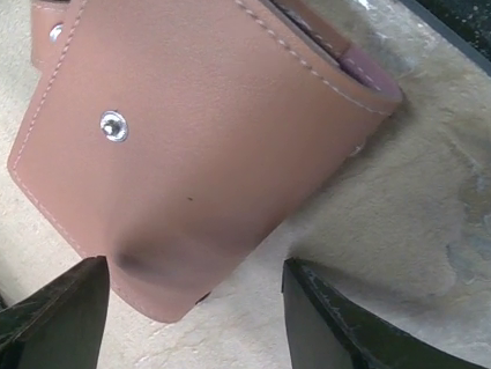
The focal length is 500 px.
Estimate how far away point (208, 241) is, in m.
0.14
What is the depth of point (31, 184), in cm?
15.8
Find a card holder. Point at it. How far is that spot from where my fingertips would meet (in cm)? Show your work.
Where the fingertips would meet: at (194, 271), depth ≈ 14.8 cm
Card holder: at (208, 103), depth ≈ 11.5 cm
Ahead = object depth - fingertip depth = 11.5 - 14.8 = -3.3 cm
Right of the fingertips ≈ 0.5 cm
Down from the fingertips ≈ -4.4 cm
Straight-line distance = √(ahead² + right² + down²) = √((-3.3)² + 0.5² + (-4.4)²) = 5.5 cm
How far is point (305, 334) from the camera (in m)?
0.11
